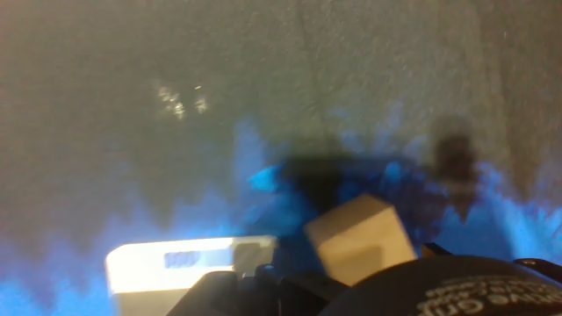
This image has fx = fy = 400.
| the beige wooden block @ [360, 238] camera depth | 22.5 centimeters. |
